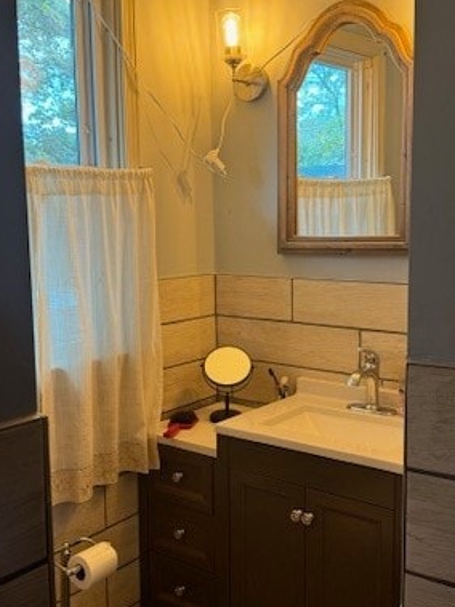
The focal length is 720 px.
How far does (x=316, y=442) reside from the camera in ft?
6.64

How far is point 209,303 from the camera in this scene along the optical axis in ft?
9.02

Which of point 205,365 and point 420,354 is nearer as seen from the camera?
point 420,354

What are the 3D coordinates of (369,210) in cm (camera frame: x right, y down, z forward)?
(46, -30, 235)

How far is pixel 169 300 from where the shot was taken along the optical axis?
2578 mm

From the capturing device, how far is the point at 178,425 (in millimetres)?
2491

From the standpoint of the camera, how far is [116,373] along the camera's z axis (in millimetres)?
2282

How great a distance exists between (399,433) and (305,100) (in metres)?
1.14

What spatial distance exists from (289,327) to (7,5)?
193cm

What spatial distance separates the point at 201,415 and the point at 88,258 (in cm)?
77

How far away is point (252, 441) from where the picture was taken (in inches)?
84.2

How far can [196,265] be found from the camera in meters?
2.70

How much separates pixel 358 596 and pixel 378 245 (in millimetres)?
1057

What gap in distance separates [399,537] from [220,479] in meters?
0.61

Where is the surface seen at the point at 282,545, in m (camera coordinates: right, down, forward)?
(0.16, 0.72, 2.12)

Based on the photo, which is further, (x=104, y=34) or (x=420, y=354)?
(x=104, y=34)

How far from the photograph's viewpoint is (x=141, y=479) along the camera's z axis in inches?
96.9

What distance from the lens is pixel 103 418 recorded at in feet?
7.46

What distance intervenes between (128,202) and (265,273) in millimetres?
584

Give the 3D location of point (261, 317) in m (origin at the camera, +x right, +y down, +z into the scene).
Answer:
(0.13, 0.05, 2.64)
